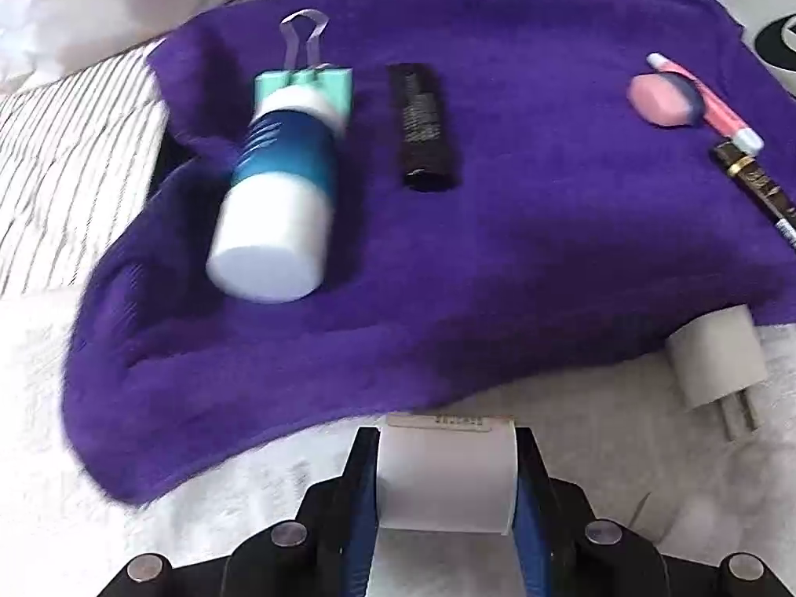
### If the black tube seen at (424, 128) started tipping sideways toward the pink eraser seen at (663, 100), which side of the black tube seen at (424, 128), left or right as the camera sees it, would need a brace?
Right.

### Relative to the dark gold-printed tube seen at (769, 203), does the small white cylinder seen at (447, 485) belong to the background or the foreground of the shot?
The foreground.

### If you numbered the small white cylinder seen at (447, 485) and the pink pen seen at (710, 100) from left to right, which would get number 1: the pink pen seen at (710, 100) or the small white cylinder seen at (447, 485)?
The small white cylinder.

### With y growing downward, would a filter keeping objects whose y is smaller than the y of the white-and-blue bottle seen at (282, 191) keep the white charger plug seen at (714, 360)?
No.

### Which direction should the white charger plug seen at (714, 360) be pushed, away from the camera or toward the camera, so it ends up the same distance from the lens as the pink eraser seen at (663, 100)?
Away from the camera.

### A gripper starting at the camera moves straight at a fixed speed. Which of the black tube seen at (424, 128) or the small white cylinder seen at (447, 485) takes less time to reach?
The small white cylinder.

